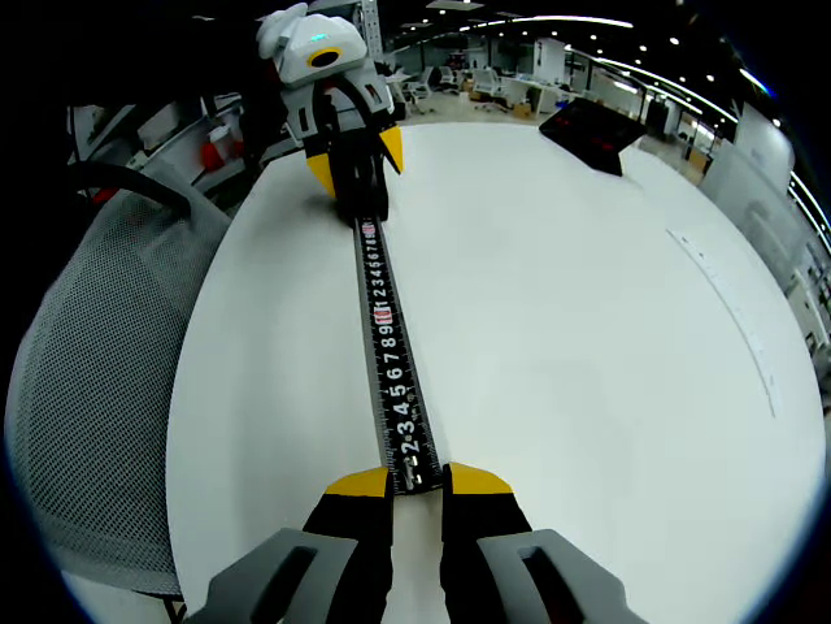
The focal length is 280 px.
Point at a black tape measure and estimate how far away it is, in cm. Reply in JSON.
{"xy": [403, 423], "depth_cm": 12.8}
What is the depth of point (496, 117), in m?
2.785
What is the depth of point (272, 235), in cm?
25.2
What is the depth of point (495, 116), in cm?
283.6
